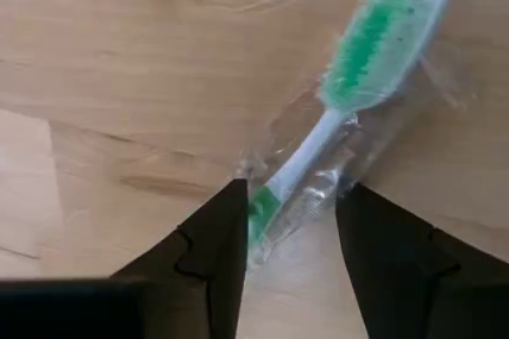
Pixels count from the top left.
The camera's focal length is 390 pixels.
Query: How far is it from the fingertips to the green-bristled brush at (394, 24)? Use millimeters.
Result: roughly 53 millimeters
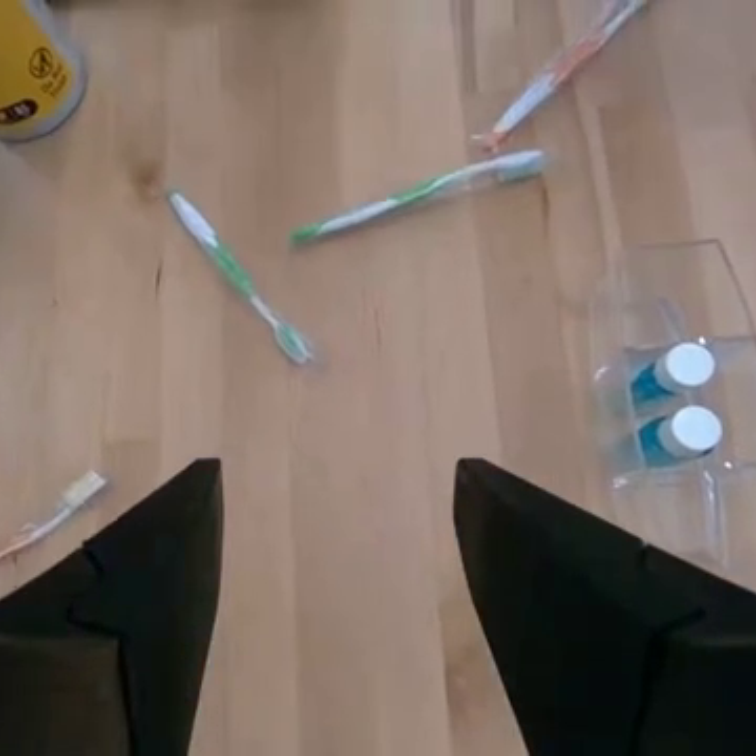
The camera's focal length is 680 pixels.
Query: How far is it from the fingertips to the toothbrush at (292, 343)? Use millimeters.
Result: roughly 376 millimeters
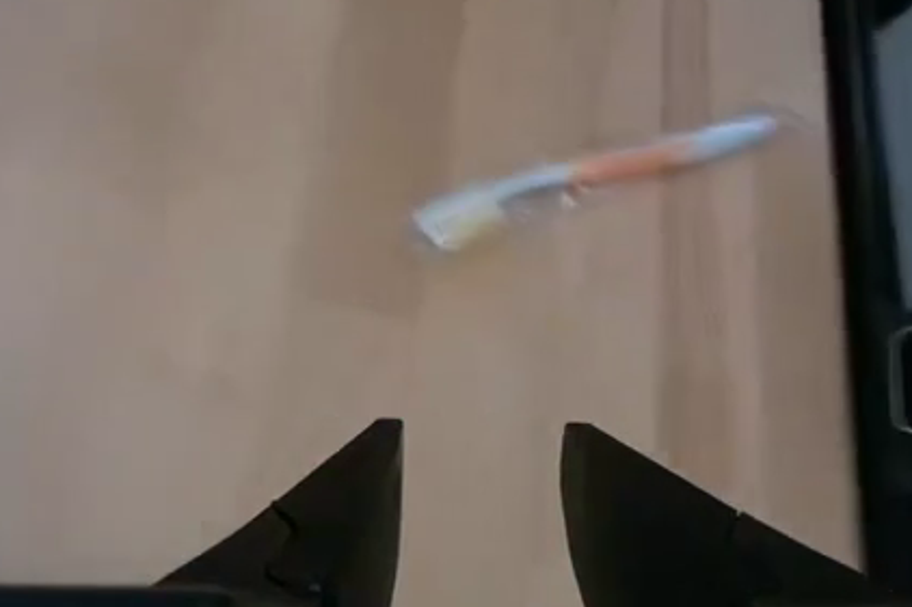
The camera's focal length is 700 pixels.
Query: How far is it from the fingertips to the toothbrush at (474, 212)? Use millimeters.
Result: roughly 154 millimeters
